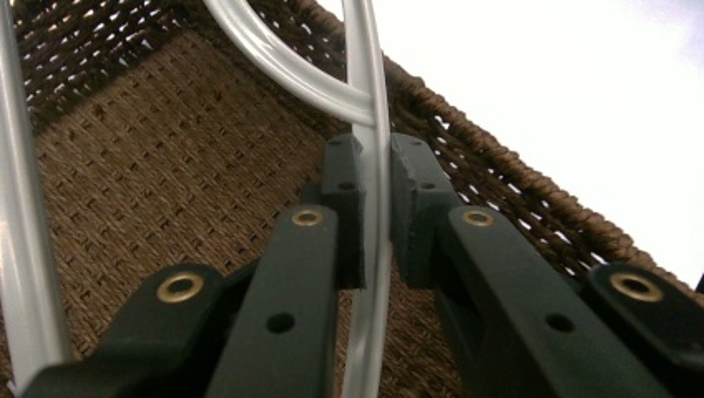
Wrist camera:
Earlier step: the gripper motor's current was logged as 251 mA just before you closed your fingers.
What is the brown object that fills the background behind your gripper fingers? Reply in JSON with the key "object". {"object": "woven basket"}
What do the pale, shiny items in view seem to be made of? They seem to be made of white plastic.
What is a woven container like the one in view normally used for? It is normally used for holding and storing household items such as laundry.
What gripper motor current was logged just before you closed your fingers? 251 mA
Which would the camera see as farther away: the spot at pixel (538, 211) or the spot at pixel (155, 251)? The spot at pixel (155, 251) is more distant.
